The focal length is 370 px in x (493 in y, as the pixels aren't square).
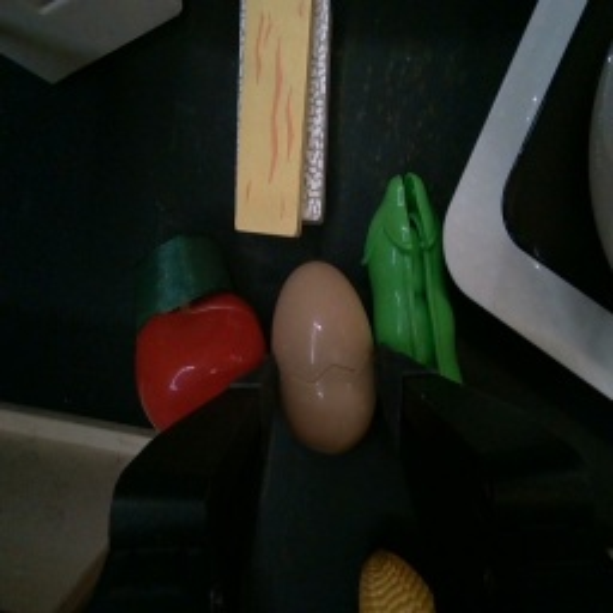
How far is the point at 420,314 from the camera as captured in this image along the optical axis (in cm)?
15.2

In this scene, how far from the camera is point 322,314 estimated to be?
139 mm

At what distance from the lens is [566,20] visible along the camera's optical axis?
13.5 cm

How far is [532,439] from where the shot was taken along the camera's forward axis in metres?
0.08

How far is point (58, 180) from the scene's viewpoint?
203 mm

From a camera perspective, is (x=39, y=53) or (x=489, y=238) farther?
(x=39, y=53)

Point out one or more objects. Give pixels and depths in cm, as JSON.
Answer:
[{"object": "pale wooden block", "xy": [278, 108], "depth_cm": 15.0}, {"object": "white tray", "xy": [516, 204], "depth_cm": 14.1}, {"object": "egg", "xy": [322, 355], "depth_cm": 13.6}, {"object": "green cap", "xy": [183, 274], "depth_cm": 15.9}, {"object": "green pepper", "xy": [413, 276], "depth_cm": 15.2}]

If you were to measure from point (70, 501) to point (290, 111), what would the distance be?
15.2 centimetres

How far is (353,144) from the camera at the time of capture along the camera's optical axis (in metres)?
0.18

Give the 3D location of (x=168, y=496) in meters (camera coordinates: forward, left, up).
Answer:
(0.072, 0.025, -0.027)

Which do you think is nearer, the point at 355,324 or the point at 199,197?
the point at 355,324

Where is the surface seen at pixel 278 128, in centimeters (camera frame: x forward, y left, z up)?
(15.0, 0.9, 5.5)

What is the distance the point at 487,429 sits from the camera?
3.21 inches

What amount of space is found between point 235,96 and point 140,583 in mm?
167

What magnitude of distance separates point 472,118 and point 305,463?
0.15 m

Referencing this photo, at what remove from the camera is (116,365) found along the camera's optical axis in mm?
203

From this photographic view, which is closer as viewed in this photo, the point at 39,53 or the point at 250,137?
the point at 250,137

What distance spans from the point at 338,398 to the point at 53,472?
13.6 centimetres
